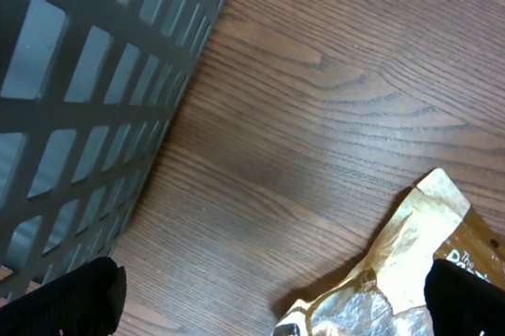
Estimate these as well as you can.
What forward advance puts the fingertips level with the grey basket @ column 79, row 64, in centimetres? 2.9 centimetres in the pointing direction.
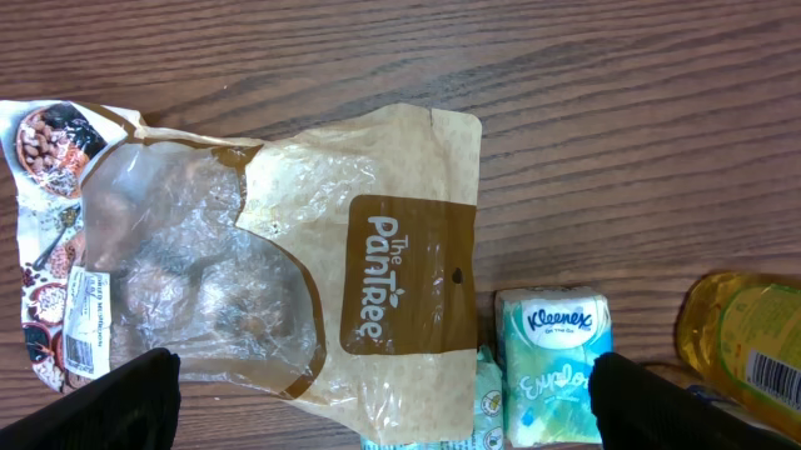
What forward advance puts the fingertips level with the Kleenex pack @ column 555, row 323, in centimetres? 8.4 centimetres in the pointing direction.
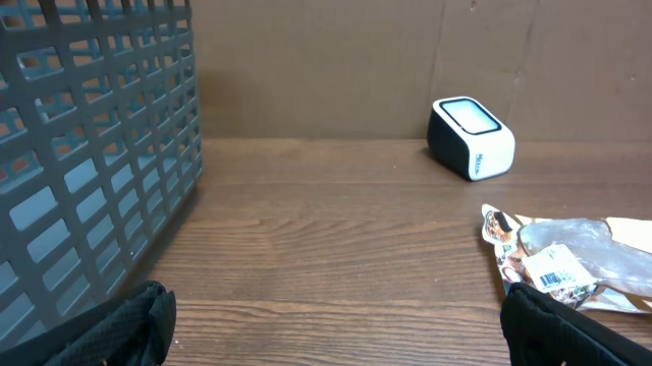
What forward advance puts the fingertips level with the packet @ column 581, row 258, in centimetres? 16.3 centimetres in the pointing direction.
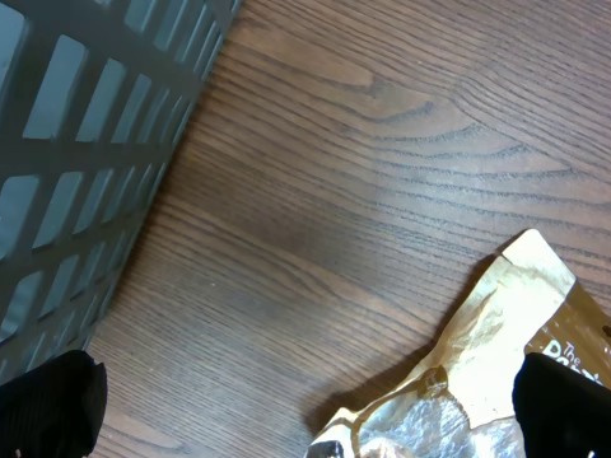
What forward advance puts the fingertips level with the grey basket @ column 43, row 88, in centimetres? 2.9 centimetres in the pointing direction.
